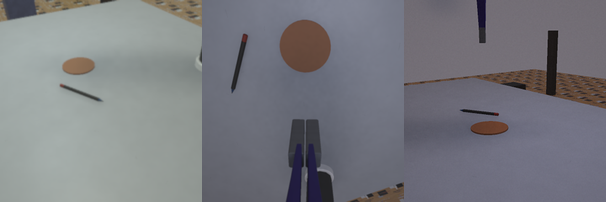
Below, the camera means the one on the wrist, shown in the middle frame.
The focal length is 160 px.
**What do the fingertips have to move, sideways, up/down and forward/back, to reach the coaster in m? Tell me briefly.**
That's 0.00 metres left, 0.02 metres up and 0.22 metres forward.

